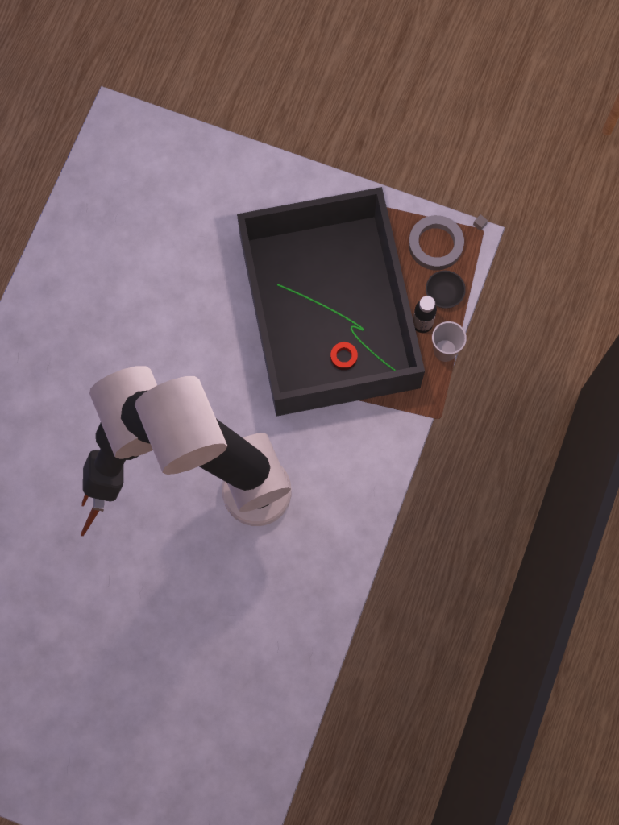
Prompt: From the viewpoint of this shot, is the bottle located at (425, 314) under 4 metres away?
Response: yes

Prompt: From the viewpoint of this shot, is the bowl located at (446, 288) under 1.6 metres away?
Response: no

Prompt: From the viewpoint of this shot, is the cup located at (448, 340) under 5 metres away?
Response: yes

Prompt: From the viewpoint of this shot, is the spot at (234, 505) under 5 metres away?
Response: yes

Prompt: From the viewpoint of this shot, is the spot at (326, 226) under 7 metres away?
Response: yes

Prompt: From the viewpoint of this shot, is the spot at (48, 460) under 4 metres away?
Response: yes

